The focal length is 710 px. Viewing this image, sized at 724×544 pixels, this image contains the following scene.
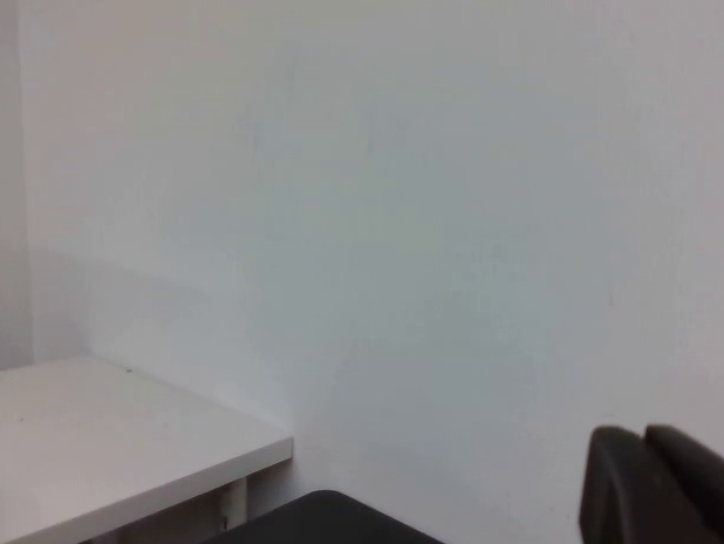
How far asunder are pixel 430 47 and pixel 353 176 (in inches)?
7.32

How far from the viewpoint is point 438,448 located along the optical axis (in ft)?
2.850

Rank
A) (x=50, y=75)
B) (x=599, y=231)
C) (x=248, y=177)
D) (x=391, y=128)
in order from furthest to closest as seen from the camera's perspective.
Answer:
(x=50, y=75) → (x=248, y=177) → (x=391, y=128) → (x=599, y=231)

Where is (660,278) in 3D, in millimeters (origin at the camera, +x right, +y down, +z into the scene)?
(278, 6, 671)

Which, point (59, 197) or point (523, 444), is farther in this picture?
point (59, 197)

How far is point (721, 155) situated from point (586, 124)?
126 millimetres

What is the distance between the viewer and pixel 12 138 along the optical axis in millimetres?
1448

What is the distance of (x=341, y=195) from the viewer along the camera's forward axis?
0.921 metres

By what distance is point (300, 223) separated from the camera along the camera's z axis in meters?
0.978

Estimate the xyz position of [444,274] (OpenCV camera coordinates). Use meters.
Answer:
(0.097, 0.003, 0.830)

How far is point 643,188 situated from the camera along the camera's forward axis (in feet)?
2.200

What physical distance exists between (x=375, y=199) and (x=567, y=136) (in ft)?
0.848

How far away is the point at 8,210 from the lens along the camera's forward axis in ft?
4.795

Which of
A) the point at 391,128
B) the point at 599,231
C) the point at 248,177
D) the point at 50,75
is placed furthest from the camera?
the point at 50,75

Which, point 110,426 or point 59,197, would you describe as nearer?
point 110,426

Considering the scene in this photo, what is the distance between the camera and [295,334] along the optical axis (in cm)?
101.4

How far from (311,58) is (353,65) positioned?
0.246ft

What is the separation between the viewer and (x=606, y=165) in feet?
2.266

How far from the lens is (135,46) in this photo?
1.183 metres

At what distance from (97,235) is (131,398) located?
35.3 cm

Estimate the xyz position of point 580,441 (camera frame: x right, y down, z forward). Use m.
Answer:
(0.227, 0.177, 0.744)

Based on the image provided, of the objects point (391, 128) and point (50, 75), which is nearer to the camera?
point (391, 128)

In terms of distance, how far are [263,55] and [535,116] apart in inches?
16.88
